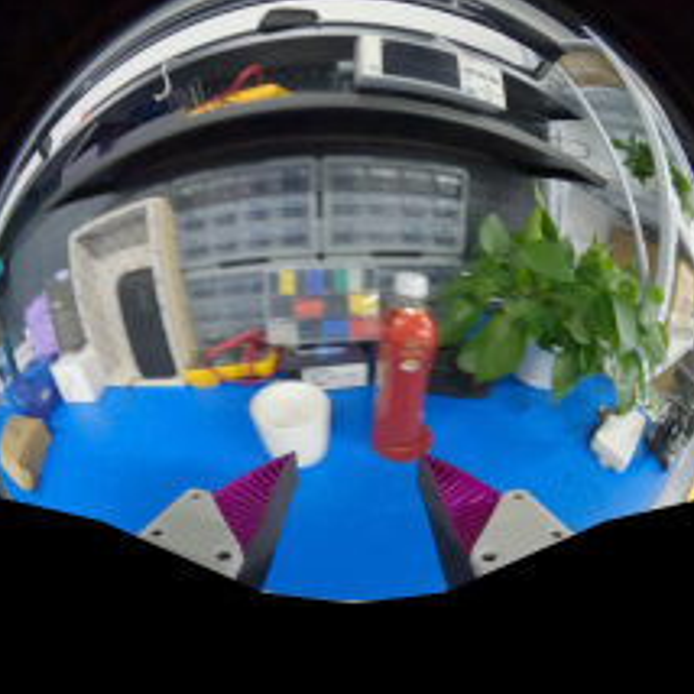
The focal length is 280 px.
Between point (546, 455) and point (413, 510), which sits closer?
point (413, 510)

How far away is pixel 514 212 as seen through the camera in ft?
2.088

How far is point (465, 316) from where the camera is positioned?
1.315ft

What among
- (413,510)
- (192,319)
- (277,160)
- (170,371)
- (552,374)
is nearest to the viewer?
(413,510)

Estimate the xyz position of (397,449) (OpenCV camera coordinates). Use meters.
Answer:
(0.064, 0.131, 0.343)

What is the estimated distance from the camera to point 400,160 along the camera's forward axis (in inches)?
16.65

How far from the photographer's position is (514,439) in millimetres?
347

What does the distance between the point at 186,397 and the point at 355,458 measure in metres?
0.325

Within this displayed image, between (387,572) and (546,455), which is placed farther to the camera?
(546,455)

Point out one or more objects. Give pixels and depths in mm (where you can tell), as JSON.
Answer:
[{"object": "red bottle", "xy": [406, 377], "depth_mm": 285}, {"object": "blue table", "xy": [154, 471], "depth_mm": 296}, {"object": "green potted plant", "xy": [562, 303], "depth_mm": 317}, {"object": "colour chart", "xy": [322, 309], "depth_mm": 483}, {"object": "small white cup", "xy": [290, 423]}]

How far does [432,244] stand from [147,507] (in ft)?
2.102

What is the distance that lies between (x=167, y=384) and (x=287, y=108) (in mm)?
518

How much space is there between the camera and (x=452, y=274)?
54.1cm

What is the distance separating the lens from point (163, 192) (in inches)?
19.65

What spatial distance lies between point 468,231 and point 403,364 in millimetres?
560

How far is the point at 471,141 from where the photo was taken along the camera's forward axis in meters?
0.397

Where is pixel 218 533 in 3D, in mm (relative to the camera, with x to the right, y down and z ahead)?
(-42, 60, 69)

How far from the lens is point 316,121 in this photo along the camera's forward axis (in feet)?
1.115
